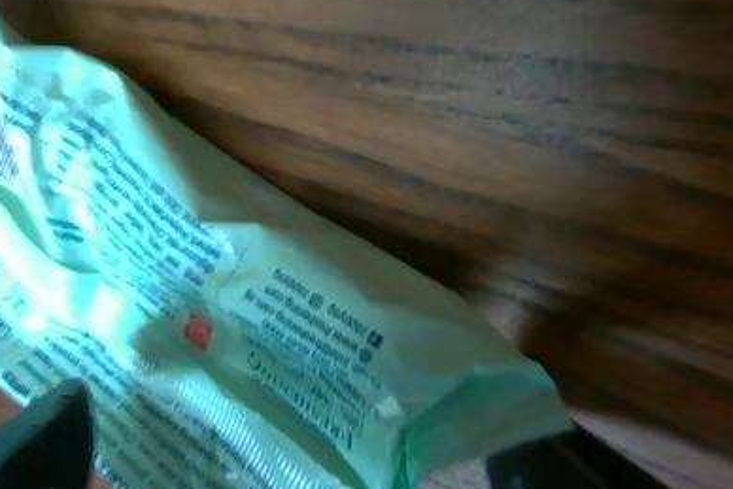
* **the teal packet at 299,374 in-plane gripper correction:** right 0.2 cm, up 1.0 cm
* **the teal packet at 299,374 z distance from camera:** 8.9 cm
